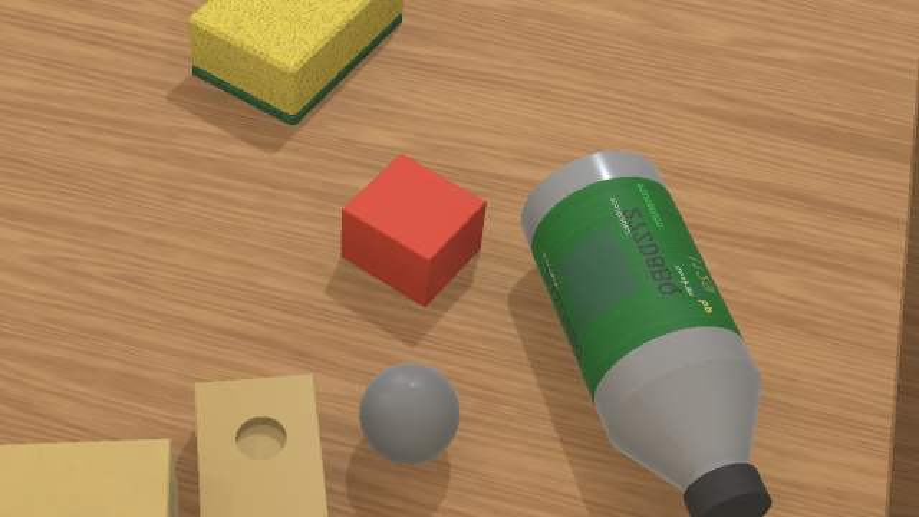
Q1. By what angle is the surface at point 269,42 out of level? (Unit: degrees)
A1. 0 degrees.

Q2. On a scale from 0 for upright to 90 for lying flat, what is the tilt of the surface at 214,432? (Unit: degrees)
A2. 90 degrees.

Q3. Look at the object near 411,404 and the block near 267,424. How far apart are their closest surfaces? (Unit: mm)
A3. 16 millimeters.

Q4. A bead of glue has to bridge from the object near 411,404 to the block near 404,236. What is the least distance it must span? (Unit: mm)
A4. 49 millimeters.

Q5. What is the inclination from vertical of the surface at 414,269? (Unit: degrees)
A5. 0 degrees.

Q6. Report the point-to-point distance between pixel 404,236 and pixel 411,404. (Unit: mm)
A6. 89 millimeters.

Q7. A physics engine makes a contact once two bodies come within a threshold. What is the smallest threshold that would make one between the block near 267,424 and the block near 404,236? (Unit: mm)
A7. 72 millimeters.

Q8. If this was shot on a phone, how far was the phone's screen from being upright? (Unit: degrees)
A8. 50 degrees.

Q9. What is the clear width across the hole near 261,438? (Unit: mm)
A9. 19 millimeters.

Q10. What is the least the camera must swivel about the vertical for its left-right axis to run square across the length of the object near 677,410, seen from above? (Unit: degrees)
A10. 21 degrees.

